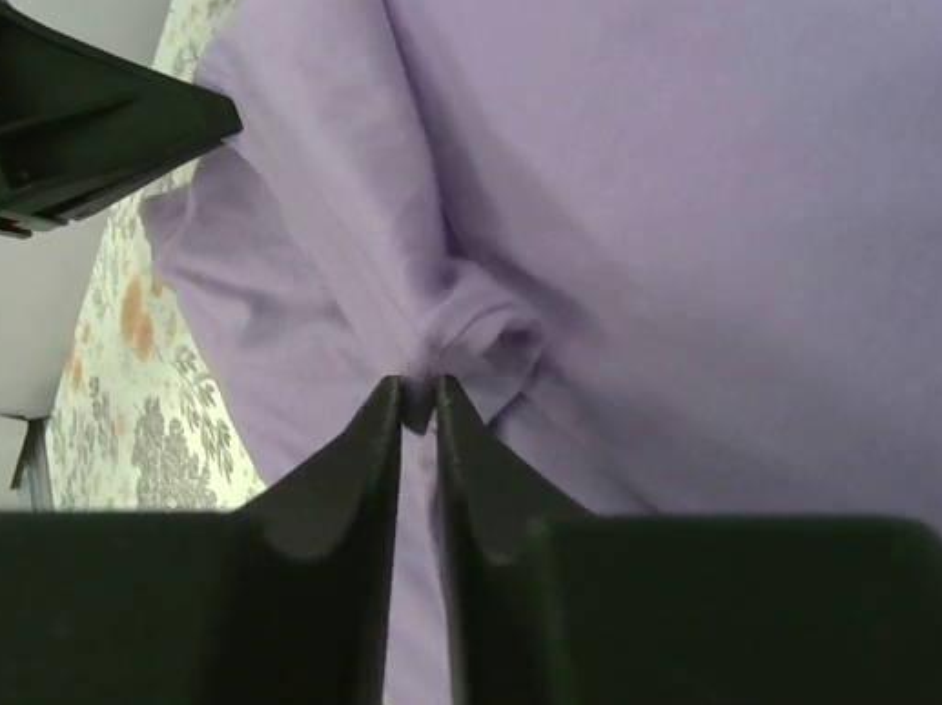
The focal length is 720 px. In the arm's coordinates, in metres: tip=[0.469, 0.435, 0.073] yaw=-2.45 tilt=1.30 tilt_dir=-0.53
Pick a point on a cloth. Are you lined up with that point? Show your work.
Cloth: pixel (653, 175)
Where the gripper would land, going straight down: (572, 405)
Error right in the image: about 0.029 m
Error up in the image: about 0.052 m
Image right, in the arm's axes = (cos(yaw), sin(yaw)) = (cos(-2.45), sin(-2.45)) = (-0.770, -0.638)
Image up, in the arm's axes = (-sin(yaw), cos(yaw)) = (0.638, -0.770)
Move = error right * image right + error up * image up = 0.029 * (-0.770, -0.638) + 0.052 * (0.638, -0.770) = (0.011, -0.059) m
Target = tip + move = (0.469, 0.435) + (0.011, -0.059) = (0.480, 0.376) m
Length of the move = sqrt(0.011^2 + (-0.059)^2) = 0.060 m
Lined up (within 0.02 m)? 0.060 >= 0.02, so no
